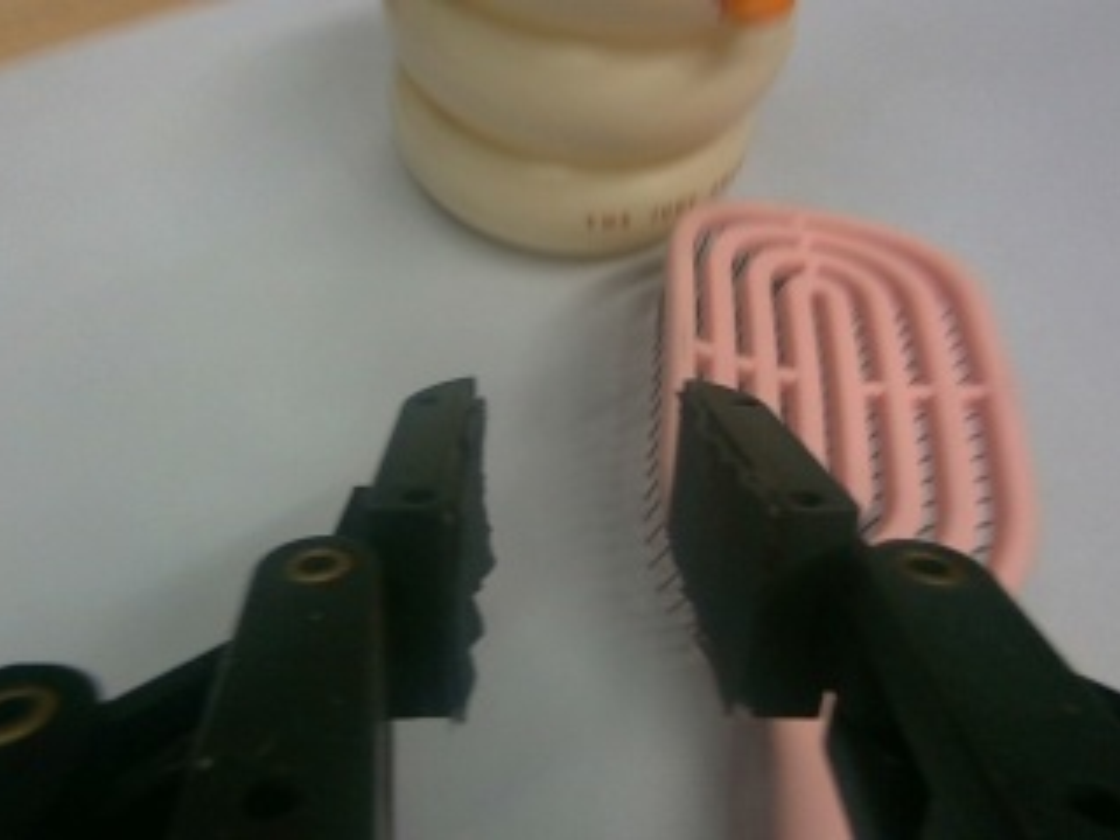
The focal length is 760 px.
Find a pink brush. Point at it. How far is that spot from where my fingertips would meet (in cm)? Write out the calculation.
Where the fingertips would meet: at (576, 464), depth ≈ 11.2 cm
Pink brush: at (824, 316), depth ≈ 16.4 cm
Ahead = object depth − fingertip depth = 16.4 − 11.2 = 5.2 cm
Right of the fingertips ≈ 5.9 cm
Down from the fingertips ≈ -2.9 cm
Straight-line distance = √(ahead² + right² + down²) = √(5.2² + 5.9² + (-2.9)²) = 8.4 cm
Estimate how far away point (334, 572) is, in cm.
7.2
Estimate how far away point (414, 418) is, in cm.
9.9
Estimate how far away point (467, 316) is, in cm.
19.6
